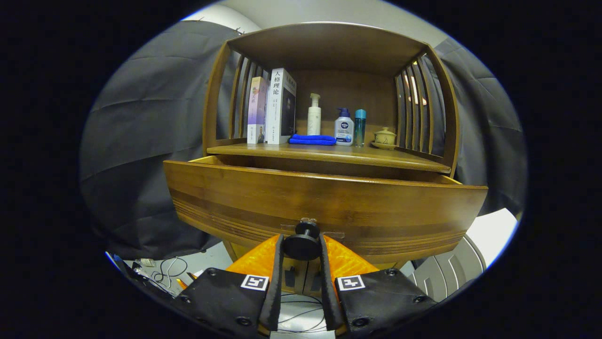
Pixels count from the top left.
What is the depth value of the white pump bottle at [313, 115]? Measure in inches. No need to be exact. Approx. 19 inches.
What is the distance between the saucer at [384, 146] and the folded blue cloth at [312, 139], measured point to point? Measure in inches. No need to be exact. Approx. 10 inches.
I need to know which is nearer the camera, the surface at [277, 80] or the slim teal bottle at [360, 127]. The surface at [277, 80].
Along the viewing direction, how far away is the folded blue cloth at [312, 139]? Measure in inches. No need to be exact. Approx. 18 inches.
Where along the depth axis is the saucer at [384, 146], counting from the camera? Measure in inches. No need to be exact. Approx. 18 inches.
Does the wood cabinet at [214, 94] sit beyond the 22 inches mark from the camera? Nope.
